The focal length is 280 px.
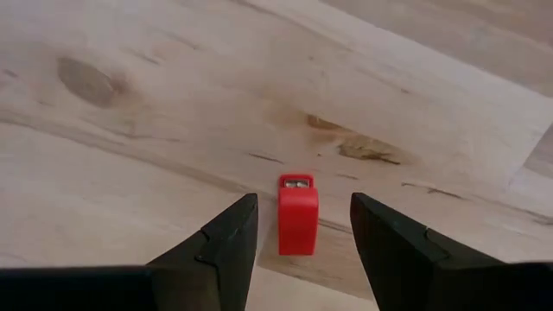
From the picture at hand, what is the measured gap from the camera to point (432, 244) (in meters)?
0.065

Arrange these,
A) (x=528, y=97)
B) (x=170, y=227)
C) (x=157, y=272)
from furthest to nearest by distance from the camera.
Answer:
1. (x=170, y=227)
2. (x=528, y=97)
3. (x=157, y=272)

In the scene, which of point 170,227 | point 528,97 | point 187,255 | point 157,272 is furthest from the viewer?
point 170,227

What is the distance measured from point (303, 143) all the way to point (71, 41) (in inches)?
4.38

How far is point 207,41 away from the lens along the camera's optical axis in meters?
0.118

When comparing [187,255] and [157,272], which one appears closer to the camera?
[157,272]

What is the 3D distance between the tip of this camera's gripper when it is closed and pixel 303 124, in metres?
0.038

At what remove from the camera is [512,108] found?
11.7cm

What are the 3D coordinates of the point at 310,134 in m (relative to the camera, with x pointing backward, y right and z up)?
(-0.129, 0.014, 0.010)

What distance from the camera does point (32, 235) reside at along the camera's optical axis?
15.2 cm

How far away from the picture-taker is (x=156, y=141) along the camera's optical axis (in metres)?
0.133

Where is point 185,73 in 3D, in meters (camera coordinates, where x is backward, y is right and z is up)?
(-0.123, -0.042, 0.036)

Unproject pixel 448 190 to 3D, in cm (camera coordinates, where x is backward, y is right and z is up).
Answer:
(-13.1, 8.0, -1.6)

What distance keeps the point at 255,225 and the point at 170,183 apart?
6.4cm

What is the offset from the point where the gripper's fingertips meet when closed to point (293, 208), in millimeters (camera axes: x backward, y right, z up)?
(-13, -5, -4)

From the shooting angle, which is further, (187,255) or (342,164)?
(342,164)

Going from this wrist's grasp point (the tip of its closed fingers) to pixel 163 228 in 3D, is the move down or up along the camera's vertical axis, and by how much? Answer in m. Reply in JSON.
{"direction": "down", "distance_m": 0.020}

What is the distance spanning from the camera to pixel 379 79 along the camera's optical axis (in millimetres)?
119

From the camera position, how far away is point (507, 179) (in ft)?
0.417

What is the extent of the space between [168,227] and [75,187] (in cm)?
5.1

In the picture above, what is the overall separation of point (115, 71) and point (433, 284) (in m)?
0.140

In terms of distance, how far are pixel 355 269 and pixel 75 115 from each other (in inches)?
6.24

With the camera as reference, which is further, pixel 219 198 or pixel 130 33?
pixel 219 198

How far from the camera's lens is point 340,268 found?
148 millimetres

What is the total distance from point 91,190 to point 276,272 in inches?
4.15

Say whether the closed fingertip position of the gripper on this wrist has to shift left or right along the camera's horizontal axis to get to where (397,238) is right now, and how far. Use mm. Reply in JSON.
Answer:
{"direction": "right", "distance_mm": 20}

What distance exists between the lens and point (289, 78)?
0.122m
